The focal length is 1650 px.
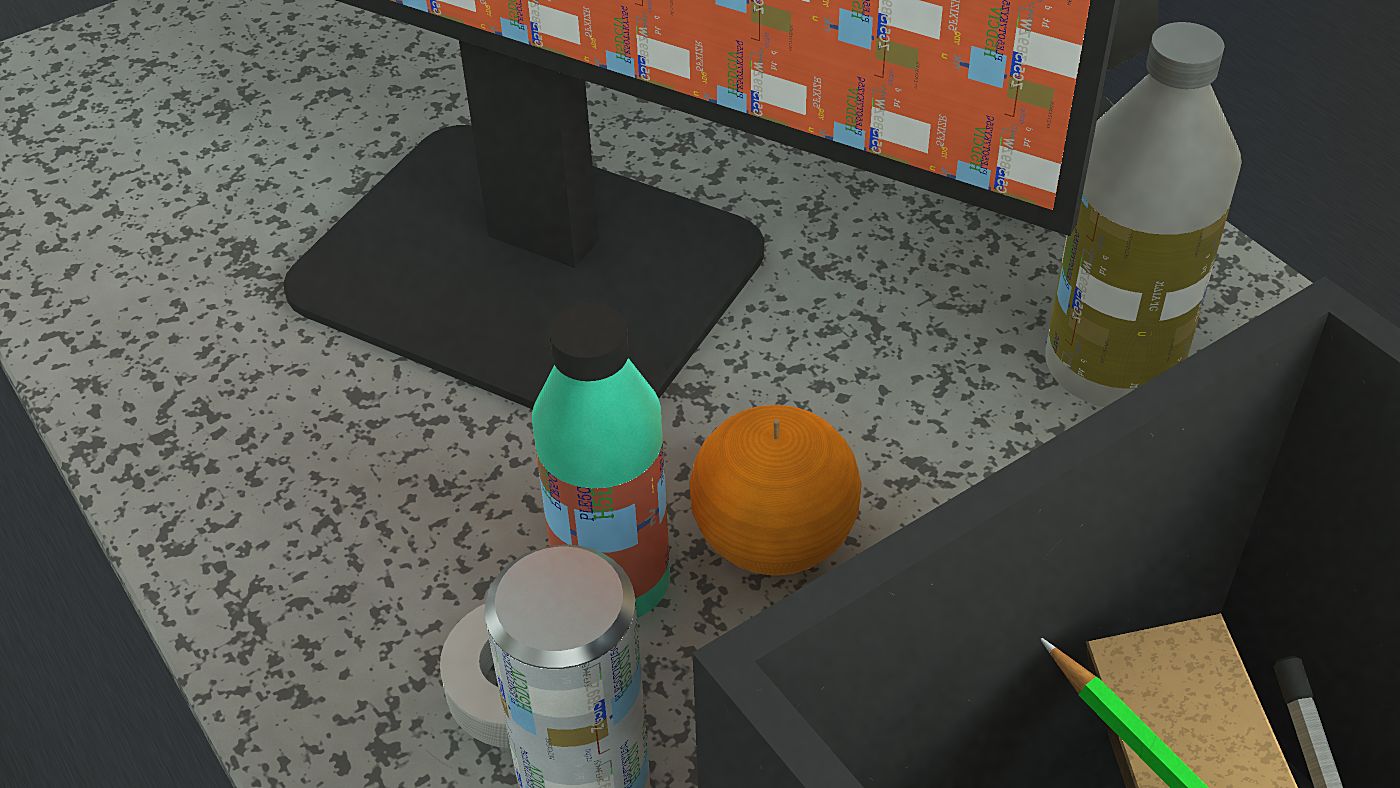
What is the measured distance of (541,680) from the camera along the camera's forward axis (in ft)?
1.875

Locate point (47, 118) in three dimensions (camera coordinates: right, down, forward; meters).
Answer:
(-0.392, -0.165, 0.993)

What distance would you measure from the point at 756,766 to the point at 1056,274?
0.489m

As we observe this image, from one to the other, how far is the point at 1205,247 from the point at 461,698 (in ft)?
1.259

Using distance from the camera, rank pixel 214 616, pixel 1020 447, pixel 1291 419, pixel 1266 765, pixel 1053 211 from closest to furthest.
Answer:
pixel 1266 765, pixel 1291 419, pixel 1053 211, pixel 214 616, pixel 1020 447

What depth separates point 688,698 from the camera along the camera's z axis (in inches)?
27.84

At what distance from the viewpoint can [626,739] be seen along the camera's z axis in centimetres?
61.7

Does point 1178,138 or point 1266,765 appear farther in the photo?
point 1178,138

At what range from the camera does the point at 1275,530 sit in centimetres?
62.0

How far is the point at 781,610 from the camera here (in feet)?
1.541

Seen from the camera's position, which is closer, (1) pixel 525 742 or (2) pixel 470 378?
(1) pixel 525 742

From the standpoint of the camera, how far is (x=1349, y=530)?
586mm

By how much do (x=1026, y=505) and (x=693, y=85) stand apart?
30.6 centimetres

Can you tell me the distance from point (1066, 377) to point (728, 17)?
0.258 metres

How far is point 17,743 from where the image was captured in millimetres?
1594

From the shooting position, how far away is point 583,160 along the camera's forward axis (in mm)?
844

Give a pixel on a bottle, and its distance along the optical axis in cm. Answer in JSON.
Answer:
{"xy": [603, 450], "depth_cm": 65.2}

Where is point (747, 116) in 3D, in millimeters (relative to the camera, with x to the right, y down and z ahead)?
(21, -123, 731)
